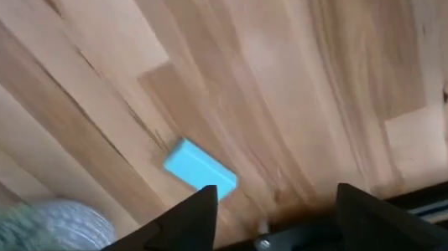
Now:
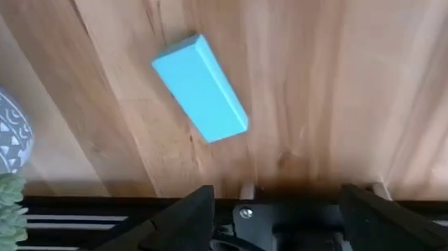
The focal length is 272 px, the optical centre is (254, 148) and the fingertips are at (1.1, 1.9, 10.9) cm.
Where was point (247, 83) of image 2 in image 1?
[225, 155]
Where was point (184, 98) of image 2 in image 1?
[191, 180]
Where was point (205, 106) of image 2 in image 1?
[204, 179]
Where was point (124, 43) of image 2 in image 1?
[148, 159]
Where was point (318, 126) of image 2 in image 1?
[287, 164]
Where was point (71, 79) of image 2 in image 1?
[127, 189]
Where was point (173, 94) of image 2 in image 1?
[184, 180]
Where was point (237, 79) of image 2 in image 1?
[219, 155]
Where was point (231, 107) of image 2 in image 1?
[220, 175]
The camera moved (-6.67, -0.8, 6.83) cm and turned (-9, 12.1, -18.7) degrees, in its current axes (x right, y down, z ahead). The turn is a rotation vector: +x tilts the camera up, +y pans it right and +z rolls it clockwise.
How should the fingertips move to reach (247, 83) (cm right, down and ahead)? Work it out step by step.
Match in image 1: (225, 155)
Lens distortion: small
With the camera's turn undone = (225, 155) rotated by (9, -12.1, 18.7) degrees = (171, 92)
Disparity in x = 171 - 247 = -76 px
Pixels from centre = 171 - 254 = -83 px
Depth = (focal length × move right - pixels from centre × move ahead) / disparity = (272 × (-6.67) - (-83) × 6.83) / (-76) = (-1814.24 - (-566.89)) / (-76) = -1247.35 / (-76) = 16.4 cm
Right of the camera = (x - centre x) × depth / focal length = (247 - 254) × 16.4 / 272 = -0.4 cm
Down from the camera = (y - centre y) × depth / focal length = (83 - 148) × 16.4 / 272 = -3.9 cm
From the fingertips = (right, down, depth) - fingertips = (-0.4, -3.9, 16.4) - (1.1, 1.9, 10.9) = (-1.5, -5.8, 5.5) cm
Between the fingers? no
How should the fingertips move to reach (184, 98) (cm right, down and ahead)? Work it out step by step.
Match in image 1: (191, 180)
Lens distortion: small
With the camera's turn undone = (191, 180) rotated by (9, -12.1, 18.7) degrees = (127, 105)
Disparity in x = 127 - 184 = -57 px
Pixels from centre = 127 - 254 = -127 px
Depth = (focal length × move right - pixels from centre × move ahead) / disparity = (272 × (-6.67) - (-127) × 6.83) / (-57) = (-1814.24 - (-867.41)) / (-57) = -946.83 / (-57) = 16.6 cm
Right of the camera = (x - centre x) × depth / focal length = (184 - 254) × 16.6 / 272 = -4.3 cm
Down from the camera = (y - centre y) × depth / focal length = (98 - 148) × 16.6 / 272 = -3.1 cm
From the fingertips = (right, down, depth) - fingertips = (-4.3, -3.1, 16.6) - (1.1, 1.9, 10.9) = (-5.4, -5.0, 5.7) cm
Between the fingers? no
